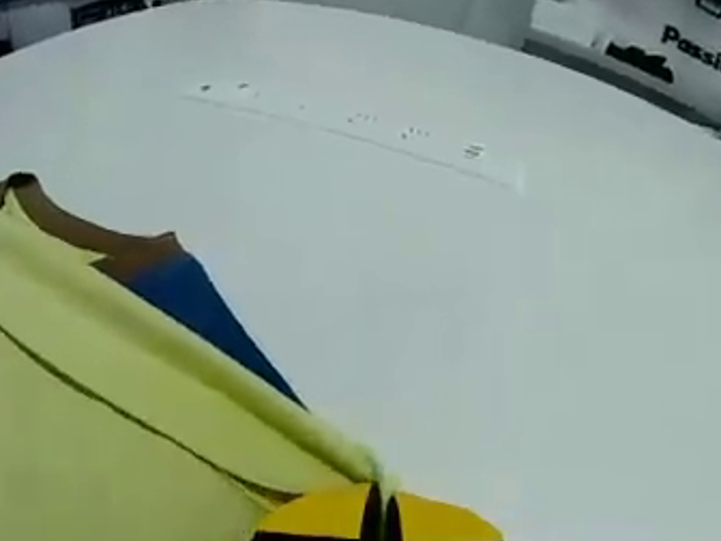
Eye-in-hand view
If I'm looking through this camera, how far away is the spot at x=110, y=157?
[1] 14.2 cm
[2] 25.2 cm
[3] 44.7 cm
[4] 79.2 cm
[2] 25.2 cm
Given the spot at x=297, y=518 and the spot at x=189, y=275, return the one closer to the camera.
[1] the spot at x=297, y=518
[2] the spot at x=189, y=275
[1] the spot at x=297, y=518
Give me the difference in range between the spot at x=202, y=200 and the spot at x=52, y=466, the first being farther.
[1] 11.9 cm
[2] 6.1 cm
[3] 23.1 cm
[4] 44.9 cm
[1] 11.9 cm
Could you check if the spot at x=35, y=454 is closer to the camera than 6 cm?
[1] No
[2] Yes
[1] No
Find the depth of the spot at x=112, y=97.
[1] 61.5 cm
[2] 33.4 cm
[2] 33.4 cm
